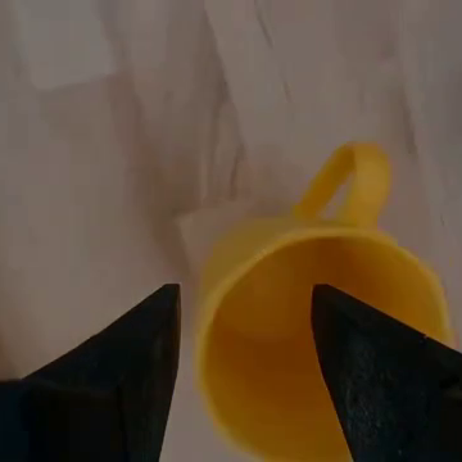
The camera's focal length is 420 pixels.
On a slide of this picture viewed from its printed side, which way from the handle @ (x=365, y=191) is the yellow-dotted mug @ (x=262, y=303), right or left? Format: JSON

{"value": "left"}

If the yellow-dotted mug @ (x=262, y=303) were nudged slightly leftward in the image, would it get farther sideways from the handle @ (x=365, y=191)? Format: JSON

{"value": "yes"}

